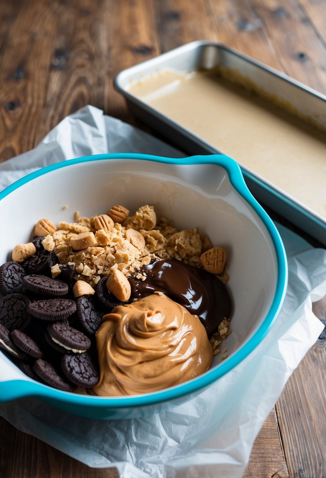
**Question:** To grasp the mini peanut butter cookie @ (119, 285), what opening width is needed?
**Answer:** 2.1 cm

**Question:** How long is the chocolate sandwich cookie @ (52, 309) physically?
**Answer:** 4.3 cm

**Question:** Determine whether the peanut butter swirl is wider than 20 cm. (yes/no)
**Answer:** no

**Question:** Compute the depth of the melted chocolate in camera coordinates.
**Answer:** 65.8 cm

